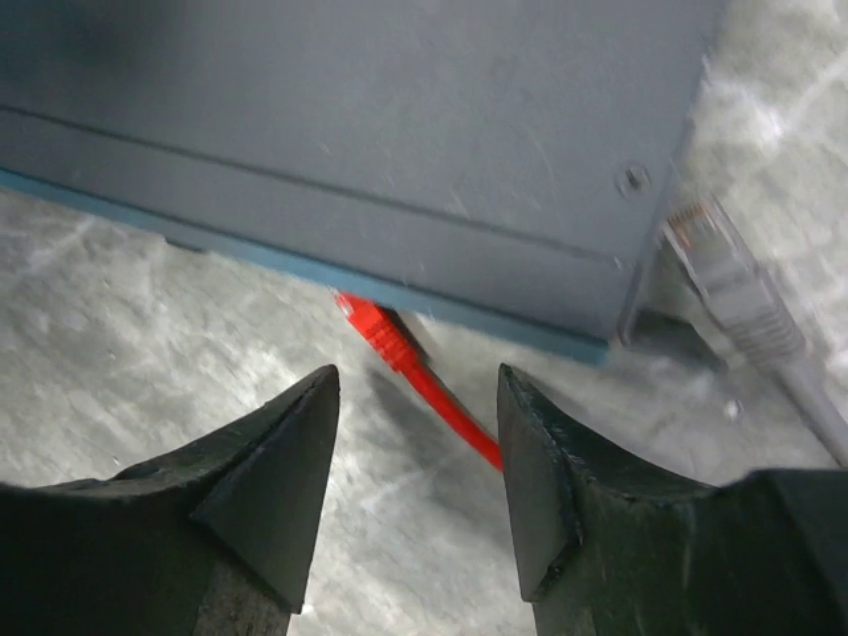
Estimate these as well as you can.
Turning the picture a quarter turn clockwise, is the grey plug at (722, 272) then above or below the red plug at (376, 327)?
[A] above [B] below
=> B
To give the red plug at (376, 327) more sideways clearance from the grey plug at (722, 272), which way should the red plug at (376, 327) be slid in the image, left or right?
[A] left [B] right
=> A
